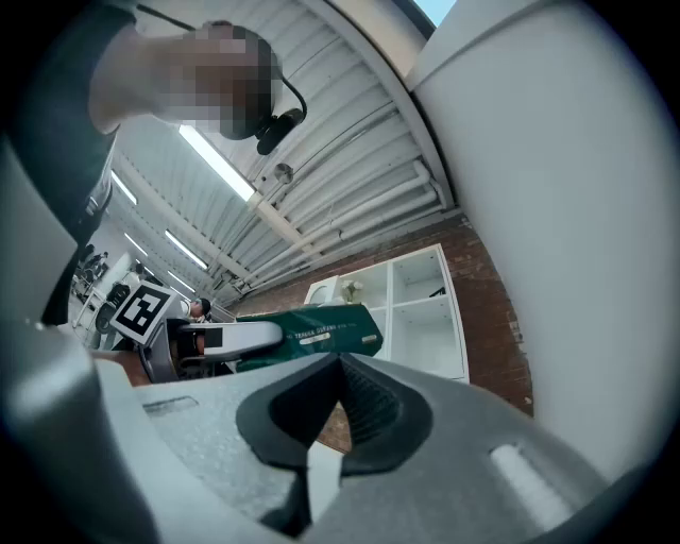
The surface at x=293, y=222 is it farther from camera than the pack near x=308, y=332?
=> yes
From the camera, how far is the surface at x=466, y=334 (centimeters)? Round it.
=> 70 centimeters
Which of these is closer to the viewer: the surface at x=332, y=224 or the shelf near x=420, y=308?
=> the shelf near x=420, y=308
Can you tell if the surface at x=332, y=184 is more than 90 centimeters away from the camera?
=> yes
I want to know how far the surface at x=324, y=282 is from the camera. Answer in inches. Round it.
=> 50 inches
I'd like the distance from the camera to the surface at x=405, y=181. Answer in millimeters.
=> 1471 millimeters
